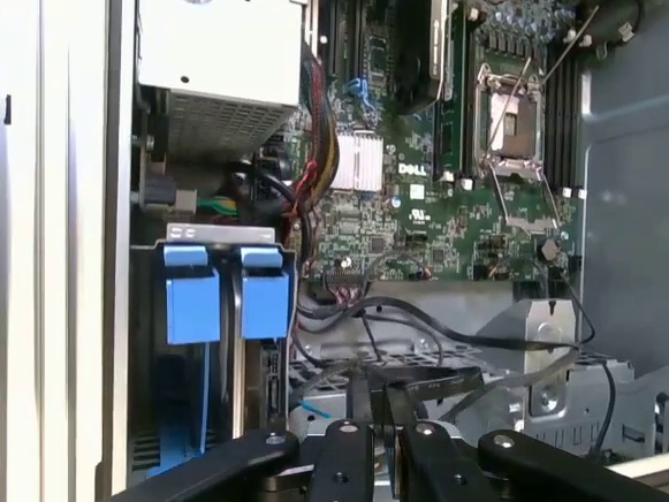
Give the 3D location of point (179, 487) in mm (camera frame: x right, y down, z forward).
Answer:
(-30, 45, 86)

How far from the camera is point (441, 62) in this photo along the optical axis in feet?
1.003

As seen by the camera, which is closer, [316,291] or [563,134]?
[316,291]

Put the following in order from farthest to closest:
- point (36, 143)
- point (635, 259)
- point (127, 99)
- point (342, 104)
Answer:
point (635, 259) > point (342, 104) > point (36, 143) > point (127, 99)

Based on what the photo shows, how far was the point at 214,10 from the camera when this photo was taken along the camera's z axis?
178 mm

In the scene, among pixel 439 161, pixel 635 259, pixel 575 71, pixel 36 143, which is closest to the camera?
pixel 36 143

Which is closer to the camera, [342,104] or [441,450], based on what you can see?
[441,450]

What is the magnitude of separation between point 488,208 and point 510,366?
0.146m

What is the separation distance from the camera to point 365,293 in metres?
0.370

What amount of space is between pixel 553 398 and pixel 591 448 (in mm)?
61

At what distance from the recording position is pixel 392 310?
15.18 inches

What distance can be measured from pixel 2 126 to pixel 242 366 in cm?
23.6

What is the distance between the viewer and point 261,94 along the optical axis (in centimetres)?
18.6

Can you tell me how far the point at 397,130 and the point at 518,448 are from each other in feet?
1.012

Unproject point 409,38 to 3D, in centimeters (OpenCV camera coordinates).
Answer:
(5.5, -15.6, 33.5)

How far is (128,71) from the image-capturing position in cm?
16.4

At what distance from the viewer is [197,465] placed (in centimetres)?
9.4

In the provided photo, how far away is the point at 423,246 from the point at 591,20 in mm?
277

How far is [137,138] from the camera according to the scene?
0.633 ft

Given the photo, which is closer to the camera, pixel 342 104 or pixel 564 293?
pixel 342 104

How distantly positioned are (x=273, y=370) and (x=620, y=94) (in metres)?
0.415

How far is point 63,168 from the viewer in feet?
1.008

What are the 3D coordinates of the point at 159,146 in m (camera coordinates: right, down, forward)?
(-0.079, -0.047, 0.206)
